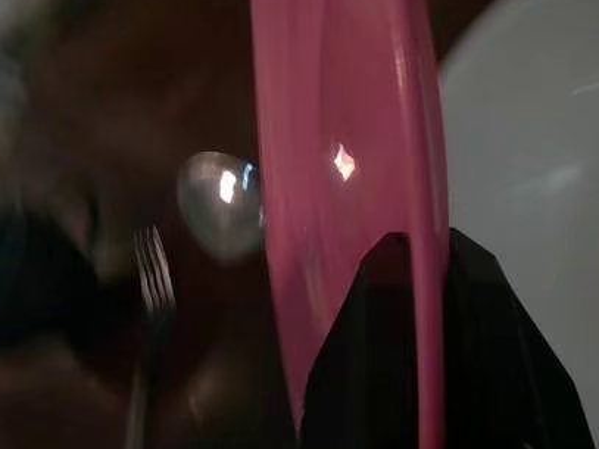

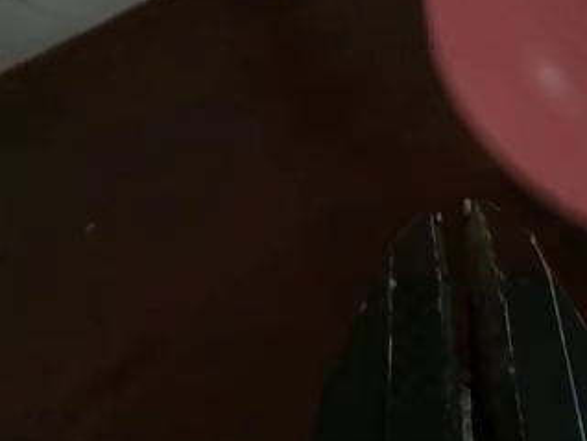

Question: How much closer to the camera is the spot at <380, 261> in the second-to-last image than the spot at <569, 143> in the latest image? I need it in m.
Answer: 0.160

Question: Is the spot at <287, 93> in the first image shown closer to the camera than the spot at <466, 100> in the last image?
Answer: Yes.

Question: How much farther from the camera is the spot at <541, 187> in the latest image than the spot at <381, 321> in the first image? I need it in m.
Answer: 0.157

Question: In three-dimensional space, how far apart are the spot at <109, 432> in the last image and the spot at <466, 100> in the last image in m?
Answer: 0.184

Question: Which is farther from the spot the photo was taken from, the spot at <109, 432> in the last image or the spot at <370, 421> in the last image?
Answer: spot at <109, 432> in the last image

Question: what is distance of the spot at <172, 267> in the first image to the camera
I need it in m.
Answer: 0.311

